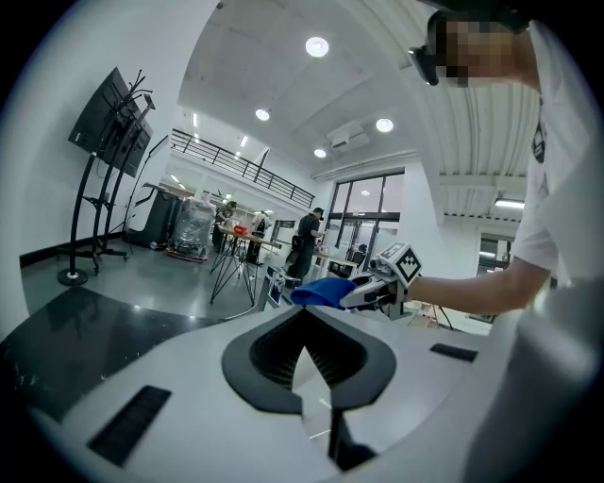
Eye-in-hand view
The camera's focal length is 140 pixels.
> Depth of the spot at pixel (368, 256) from the viewer?
Around 503 centimetres.
> What distance separates the spot at pixel (240, 274) from the camera?
239 centimetres.
> What is the depth value of the spot at pixel (411, 224)?
I'd say 374 centimetres.
> Now determine: the spot at pixel (195, 315) or the spot at pixel (204, 257), which is farther from the camera?
It would be the spot at pixel (204, 257).
> please estimate depth for the spot at pixel (384, 118)
Maybe 348 centimetres.
> depth from camera for the spot at pixel (328, 293)
Estimated at 25 centimetres.
> In three-dimensional space, how far apart are the spot at pixel (204, 257) and the spot at pixel (195, 315)?
About 166 centimetres, straight-line.
> Tell me how far it is between the spot at pixel (240, 274) and the spot at pixel (411, 224).
That's roughly 479 centimetres.
